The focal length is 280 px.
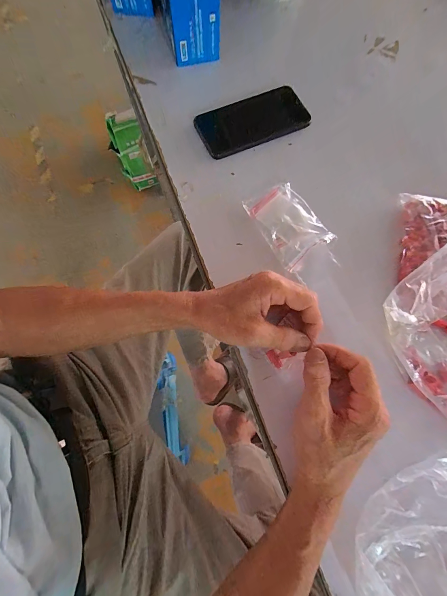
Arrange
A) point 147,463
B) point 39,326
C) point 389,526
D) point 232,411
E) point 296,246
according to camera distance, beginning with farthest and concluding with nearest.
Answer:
point 232,411, point 147,463, point 296,246, point 39,326, point 389,526

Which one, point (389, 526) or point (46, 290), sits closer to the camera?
point (389, 526)

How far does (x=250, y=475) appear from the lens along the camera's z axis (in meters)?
0.592

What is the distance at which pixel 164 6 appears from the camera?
1.543ft

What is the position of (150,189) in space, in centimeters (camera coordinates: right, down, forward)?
(-33.8, -49.8, 127.7)

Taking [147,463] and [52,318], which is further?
[147,463]

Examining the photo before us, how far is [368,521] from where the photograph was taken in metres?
0.240

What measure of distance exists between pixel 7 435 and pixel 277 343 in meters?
0.268

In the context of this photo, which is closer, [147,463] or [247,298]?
[247,298]

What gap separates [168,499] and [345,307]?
14.44 inches

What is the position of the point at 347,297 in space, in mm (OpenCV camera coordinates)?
(153, 0, 342)

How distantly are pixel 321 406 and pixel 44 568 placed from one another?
301 millimetres

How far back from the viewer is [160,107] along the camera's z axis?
18.67 inches

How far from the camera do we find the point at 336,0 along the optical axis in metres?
0.527

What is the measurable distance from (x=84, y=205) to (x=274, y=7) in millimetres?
1188

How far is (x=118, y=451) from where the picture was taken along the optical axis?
13.75 inches

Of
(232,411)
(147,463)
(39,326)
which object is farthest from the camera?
(232,411)

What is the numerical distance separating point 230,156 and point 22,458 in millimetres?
427

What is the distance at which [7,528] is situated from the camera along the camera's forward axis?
24.6 cm

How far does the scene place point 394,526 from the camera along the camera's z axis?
23.1cm

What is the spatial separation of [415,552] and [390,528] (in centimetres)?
5.3

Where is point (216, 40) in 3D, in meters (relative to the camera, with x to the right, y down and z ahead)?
(-0.011, -0.407, 0.439)

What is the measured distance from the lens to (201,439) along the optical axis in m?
0.971
